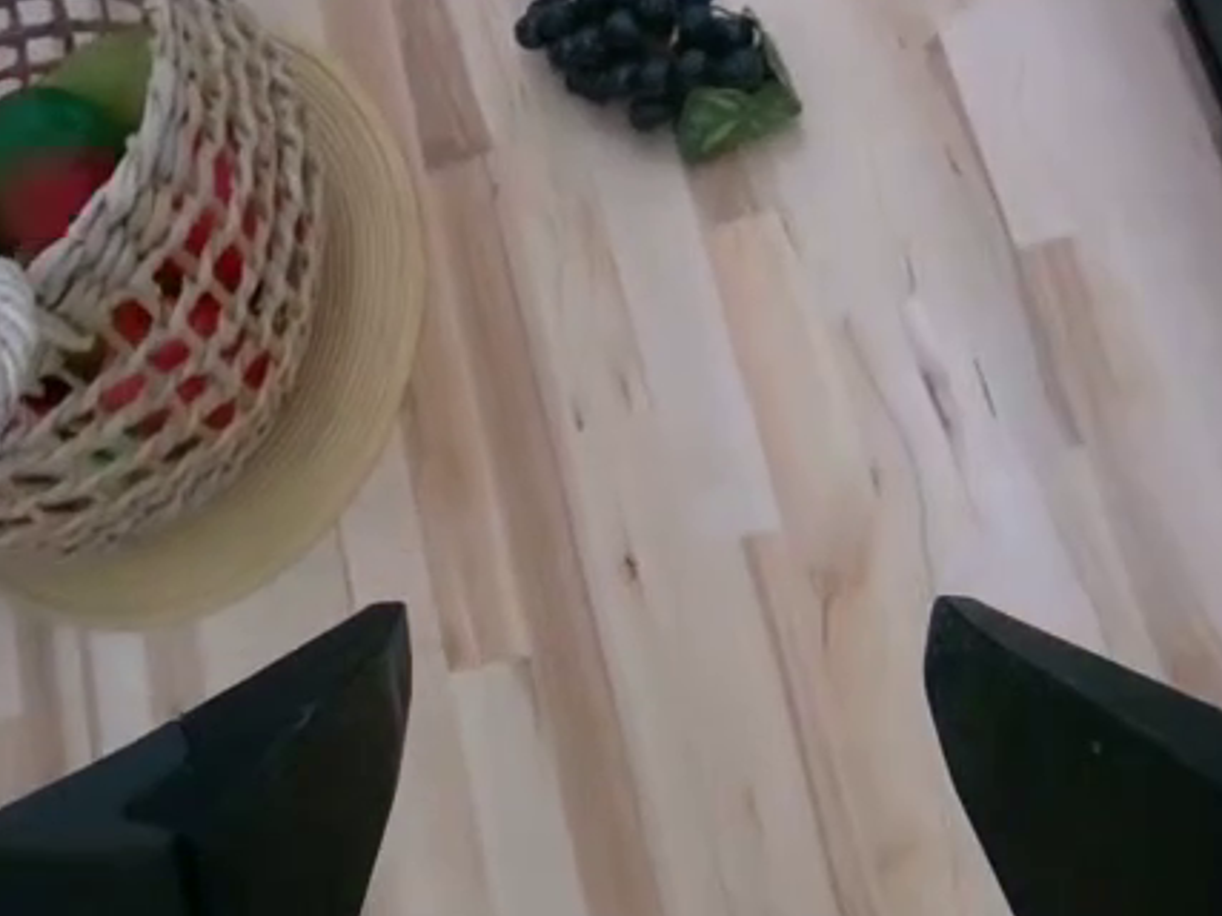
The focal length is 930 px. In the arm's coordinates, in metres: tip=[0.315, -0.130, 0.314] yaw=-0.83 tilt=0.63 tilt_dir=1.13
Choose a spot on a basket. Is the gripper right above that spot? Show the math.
Basket: pixel (173, 336)
Spot straight below the gripper: (801, 678)
Gap right in the image ≈ -0.227 m
Gap up in the image ≈ 0.129 m
Image right, in the arm's axes = (cos(yaw), sin(yaw)) = (cos(-0.83), sin(-0.83)) = (0.675, -0.738)
Image up, in the arm's axes = (-sin(yaw), cos(yaw)) = (0.738, 0.675)
Move = gap right * image right + gap up * image up = -0.227 * (0.675, -0.738) + 0.129 * (0.738, 0.675) = (-0.058, 0.255) m
New position = tip + move = (0.315, -0.130) + (-0.058, 0.255) = (0.257, 0.125) m
Length of the move = sqrt((-0.058)^2 + 0.255^2) = 0.262 m
Lined up (within 0.02 m)? 0.262 >= 0.02, so no
